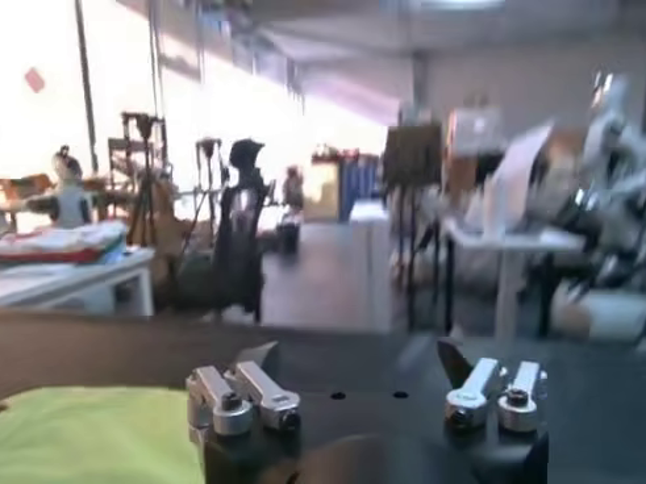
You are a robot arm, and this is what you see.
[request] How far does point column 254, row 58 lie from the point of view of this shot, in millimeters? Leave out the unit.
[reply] 3706
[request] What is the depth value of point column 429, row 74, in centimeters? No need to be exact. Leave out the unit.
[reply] 347
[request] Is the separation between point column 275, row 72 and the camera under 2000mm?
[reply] No.
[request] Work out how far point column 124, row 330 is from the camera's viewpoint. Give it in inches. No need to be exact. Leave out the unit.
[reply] 20
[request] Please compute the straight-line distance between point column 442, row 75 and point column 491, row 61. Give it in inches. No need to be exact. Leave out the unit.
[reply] 15
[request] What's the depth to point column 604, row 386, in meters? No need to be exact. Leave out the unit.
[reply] 0.29
